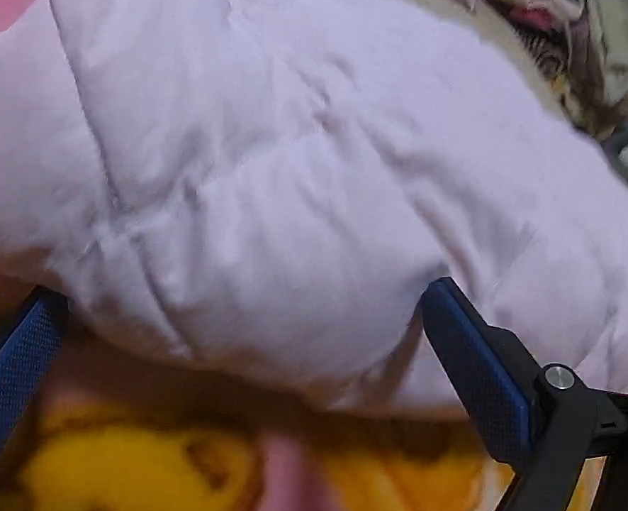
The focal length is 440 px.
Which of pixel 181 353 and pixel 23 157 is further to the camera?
pixel 181 353

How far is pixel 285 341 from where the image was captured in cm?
10.4

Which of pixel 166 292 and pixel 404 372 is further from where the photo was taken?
pixel 404 372

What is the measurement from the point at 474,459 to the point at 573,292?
0.123 metres

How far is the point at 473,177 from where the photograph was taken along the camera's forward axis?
0.129 meters

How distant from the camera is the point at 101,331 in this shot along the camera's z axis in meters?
0.095

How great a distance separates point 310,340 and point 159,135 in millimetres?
60

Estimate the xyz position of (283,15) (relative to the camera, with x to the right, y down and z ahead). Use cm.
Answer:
(-1.0, -9.1, 14.9)

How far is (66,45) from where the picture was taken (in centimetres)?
7.4

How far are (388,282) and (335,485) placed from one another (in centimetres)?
10.7

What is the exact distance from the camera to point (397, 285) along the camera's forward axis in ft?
0.369

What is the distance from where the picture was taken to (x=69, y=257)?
8.3 cm

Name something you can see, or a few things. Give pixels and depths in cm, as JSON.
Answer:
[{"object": "pale pink quilted puffer garment", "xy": [280, 153], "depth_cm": 10.4}]

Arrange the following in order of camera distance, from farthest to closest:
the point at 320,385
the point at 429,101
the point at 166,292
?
1. the point at 429,101
2. the point at 320,385
3. the point at 166,292

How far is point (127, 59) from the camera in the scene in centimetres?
8.0

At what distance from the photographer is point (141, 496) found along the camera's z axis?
0.125 m

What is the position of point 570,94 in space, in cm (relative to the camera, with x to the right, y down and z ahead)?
(109.1, -58.6, 149.3)

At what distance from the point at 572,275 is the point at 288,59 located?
130mm
